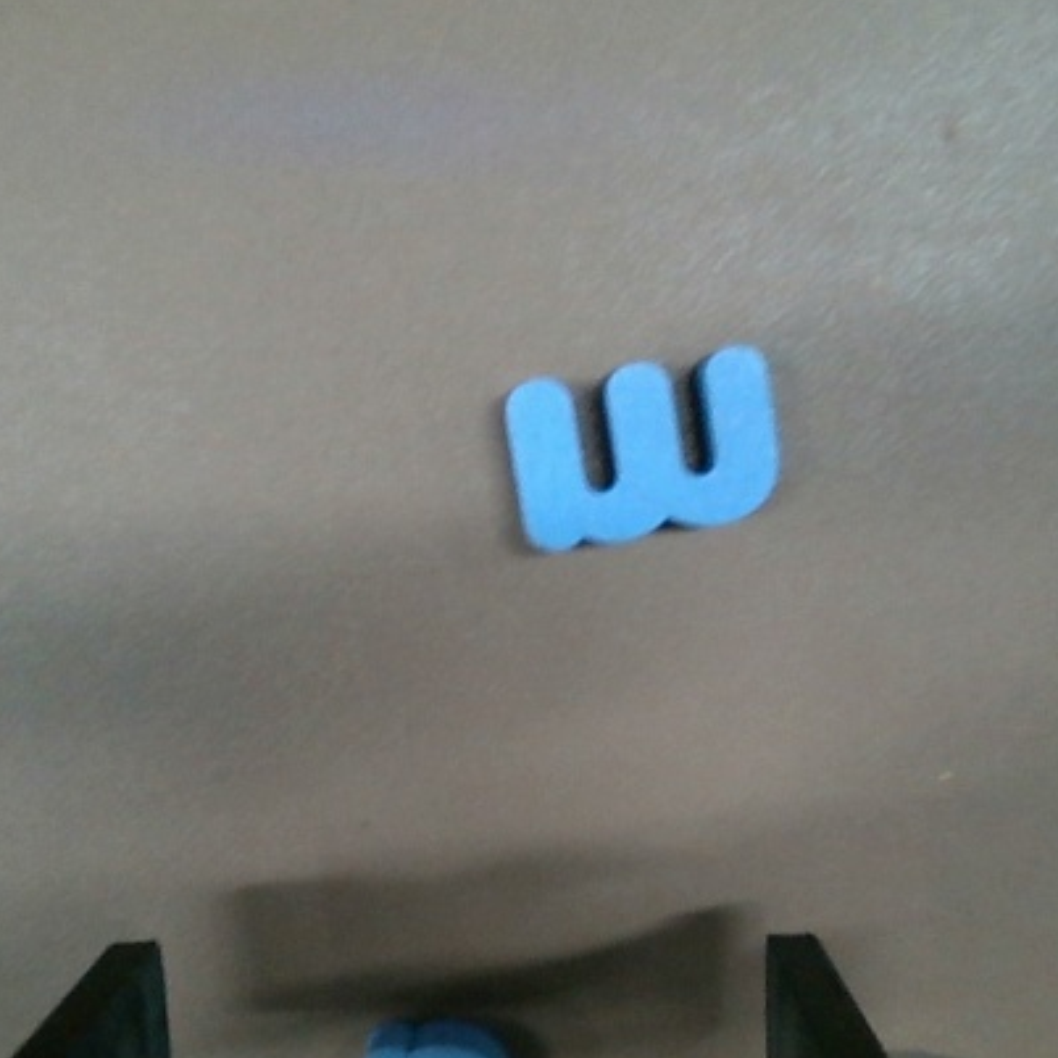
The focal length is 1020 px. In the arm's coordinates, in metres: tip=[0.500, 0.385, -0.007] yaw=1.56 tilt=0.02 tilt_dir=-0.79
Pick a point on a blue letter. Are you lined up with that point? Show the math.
Blue letter: at (654, 490)
Where the gripper would land: (467, 951)
Gap right in the picture ≈ 0.029 m
Gap up in the picture ≈ 0.074 m
Picture right, in the arm's axes = (cos(yaw), sin(yaw)) = (cos(1.56), sin(1.56)) = (0.011, 1.000)
Picture up, in the arm's axes = (-sin(yaw), cos(yaw)) = (-1.000, 0.011)
Move = gap right × picture right + gap up × picture up = 0.029 × (0.011, 1.000) + 0.074 × (-1.000, 0.011) = (-0.074, 0.030) m
New position = tip + move = (0.500, 0.385) + (-0.074, 0.030) = (0.426, 0.415) m
Length of the move = √((-0.074)² + 0.030²) = 0.080 m
Lined up (within 0.02 m)? 0.080 ≥ 0.02, so no
